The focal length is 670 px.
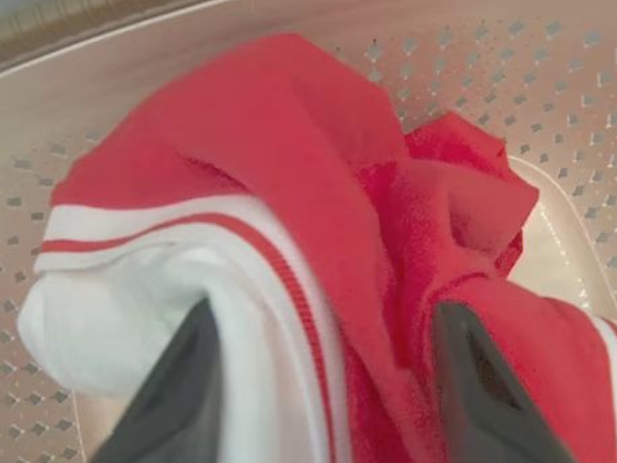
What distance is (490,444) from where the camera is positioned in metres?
0.07

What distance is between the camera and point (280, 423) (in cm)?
9.7

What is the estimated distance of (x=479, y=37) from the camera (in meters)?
0.21

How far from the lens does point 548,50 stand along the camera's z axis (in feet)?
0.67

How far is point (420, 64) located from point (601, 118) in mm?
64

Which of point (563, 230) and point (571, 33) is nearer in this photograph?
point (571, 33)

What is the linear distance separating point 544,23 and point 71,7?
0.14 metres

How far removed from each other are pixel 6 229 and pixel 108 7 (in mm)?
96

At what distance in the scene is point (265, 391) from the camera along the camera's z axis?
0.10 metres

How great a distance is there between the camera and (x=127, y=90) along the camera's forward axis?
19.8cm

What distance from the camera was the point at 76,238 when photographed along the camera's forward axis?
0.405 ft

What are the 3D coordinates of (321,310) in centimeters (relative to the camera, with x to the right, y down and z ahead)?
(0.2, 1.3, 10.3)

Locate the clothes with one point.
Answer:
[291, 140]

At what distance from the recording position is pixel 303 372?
0.325 ft

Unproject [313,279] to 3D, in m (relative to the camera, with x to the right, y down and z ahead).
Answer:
(0.001, 0.008, 0.104)

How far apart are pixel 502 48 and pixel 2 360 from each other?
0.20m
